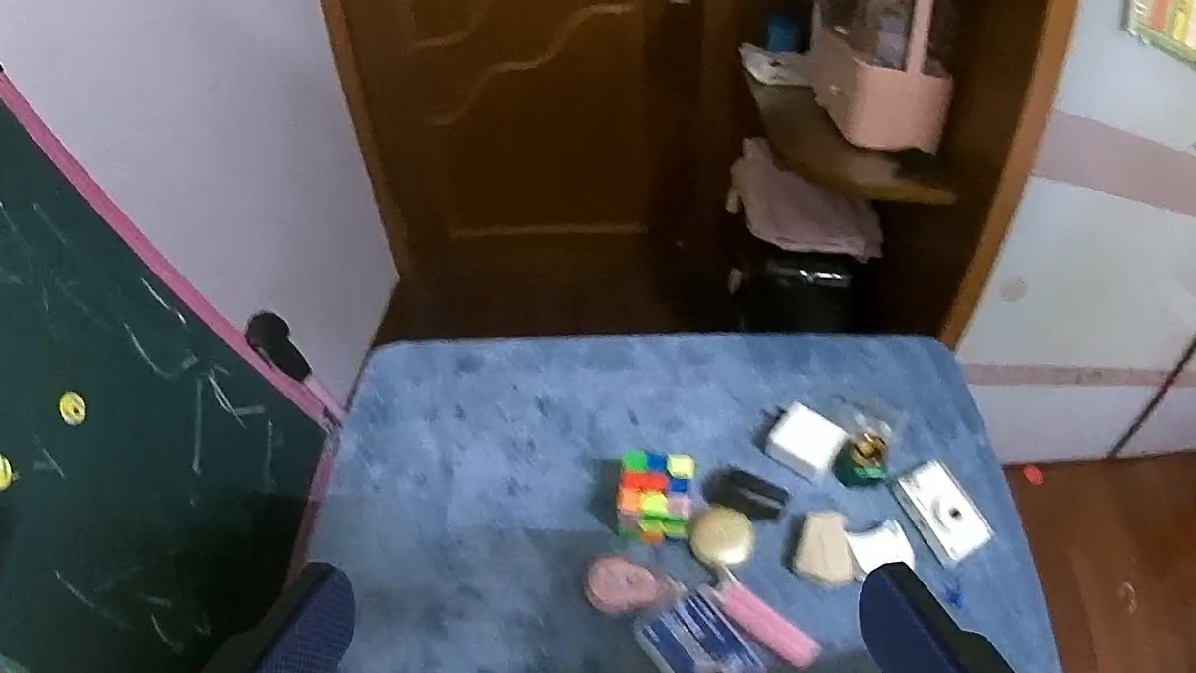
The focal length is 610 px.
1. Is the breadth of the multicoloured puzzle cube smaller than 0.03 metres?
no
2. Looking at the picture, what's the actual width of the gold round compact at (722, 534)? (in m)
0.050
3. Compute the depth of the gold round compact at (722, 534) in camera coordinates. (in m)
0.461
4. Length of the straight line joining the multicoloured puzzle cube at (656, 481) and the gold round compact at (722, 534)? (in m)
0.070
